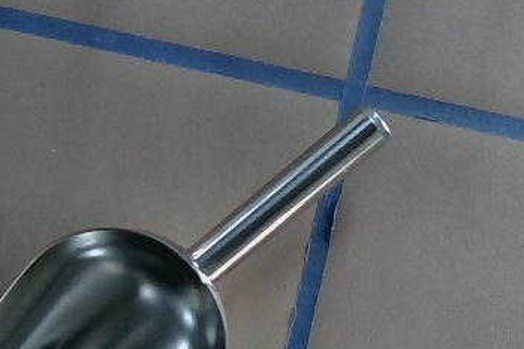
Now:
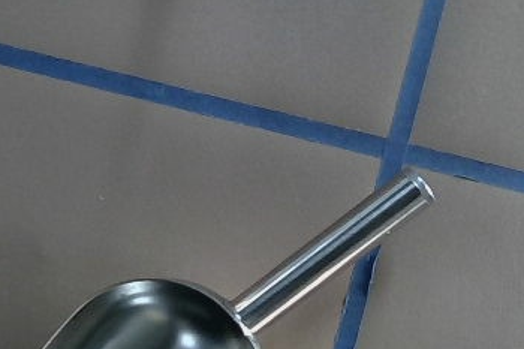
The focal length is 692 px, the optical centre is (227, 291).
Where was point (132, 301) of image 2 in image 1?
[87, 253]
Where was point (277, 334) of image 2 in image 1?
[238, 284]
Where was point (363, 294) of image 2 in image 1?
[325, 241]
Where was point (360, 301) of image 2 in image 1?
[322, 249]
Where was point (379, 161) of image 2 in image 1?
[337, 103]
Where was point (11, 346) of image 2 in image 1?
out of view
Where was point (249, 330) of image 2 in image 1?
[207, 277]
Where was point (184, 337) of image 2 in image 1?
[143, 289]
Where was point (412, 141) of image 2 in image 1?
[370, 82]
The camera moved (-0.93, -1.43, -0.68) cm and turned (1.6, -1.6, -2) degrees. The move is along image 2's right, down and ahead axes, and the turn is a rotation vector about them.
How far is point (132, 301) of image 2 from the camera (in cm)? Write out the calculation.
Same point in image 1: (87, 253)
Lens distortion: small
With the camera's turn undone = (87, 253) rotated by (-1.6, 1.6, 2) degrees = (108, 268)
Shift in y = 268 - 301 = -33 px
Pixels from centre = 268 - 291 = -23 px
Depth = (focal length * move down - pixels from centre * move ahead) / shift = (692 * (-1.43) - (-23) * (-0.68)) / (-33) = (-989.56 - 15.64) / (-33) = -1005.2 / (-33) = 30.5 cm
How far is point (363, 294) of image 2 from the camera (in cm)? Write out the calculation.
Same point in image 1: (325, 241)
Lens distortion: small
With the camera's turn undone = (325, 241) rotated by (-1.6, 1.6, 2) degrees = (346, 264)
Shift in y = 264 - 294 = -30 px
Pixels from centre = 264 - 291 = -27 px
Depth = (focal length * move down - pixels from centre * move ahead) / shift = (692 * (-1.43) - (-27) * (-0.68)) / (-30) = (-989.56 - 18.36) / (-30) = -1007.92 / (-30) = 33.6 cm
